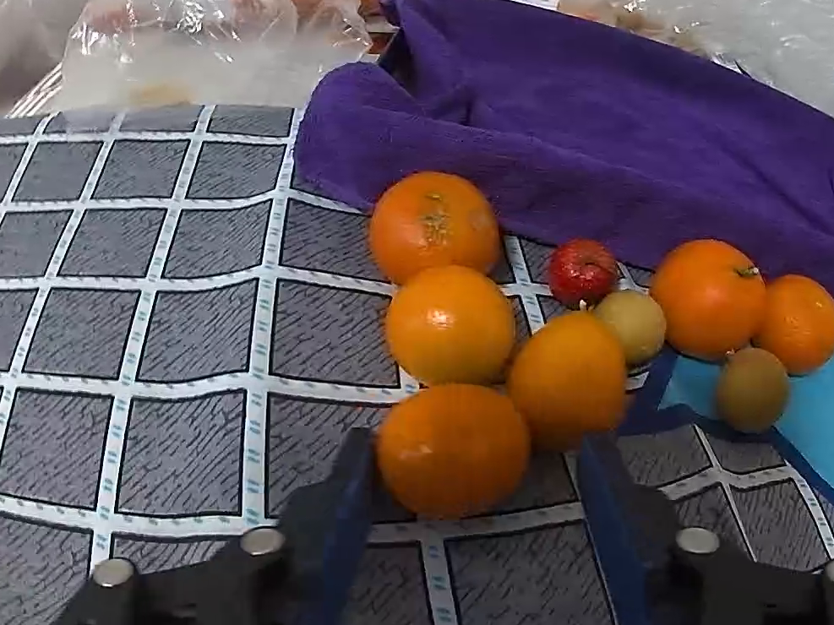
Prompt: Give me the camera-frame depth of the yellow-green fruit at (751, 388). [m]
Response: 0.142

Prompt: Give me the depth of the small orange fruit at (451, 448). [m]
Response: 0.104

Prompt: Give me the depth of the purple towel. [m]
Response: 0.258

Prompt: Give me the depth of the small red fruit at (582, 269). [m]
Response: 0.164

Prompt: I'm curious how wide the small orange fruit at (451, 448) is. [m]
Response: 0.033

